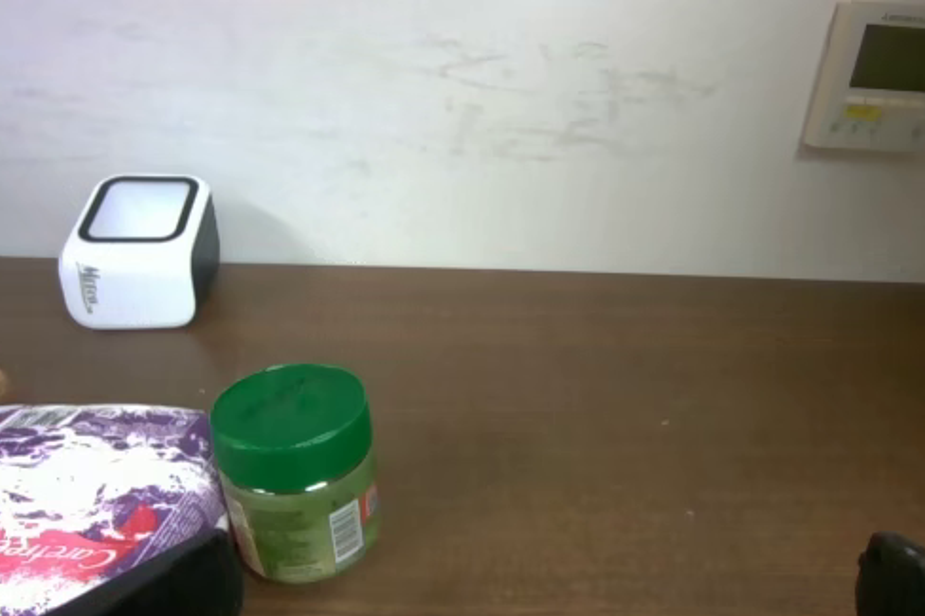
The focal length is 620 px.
- Shifting the green-capped jar which way, right or left in the camera view, would widen the horizontal gap between it and the purple-and-white packet @ (x=78, y=482)?
- Right.
- From the camera's view, which way, right or left, would the gripper need to slide to meet the purple-and-white packet @ (x=78, y=482)?
- Left.
